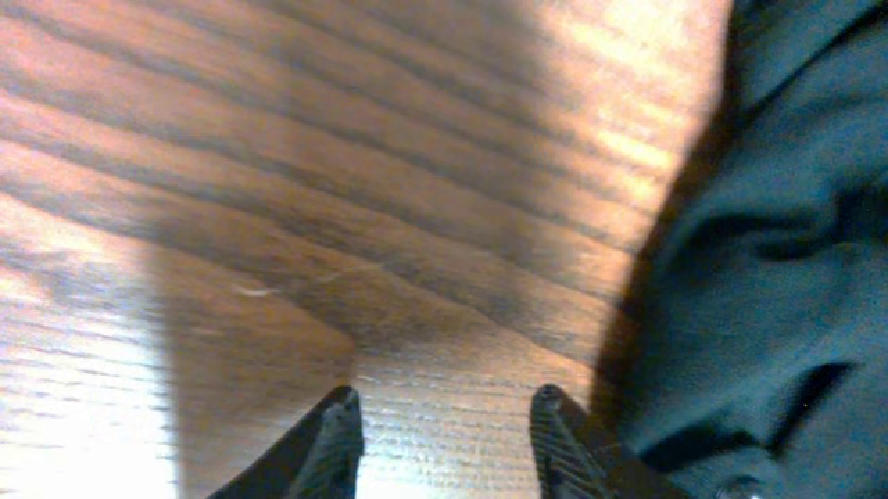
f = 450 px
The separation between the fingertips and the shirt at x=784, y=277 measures 9 centimetres.
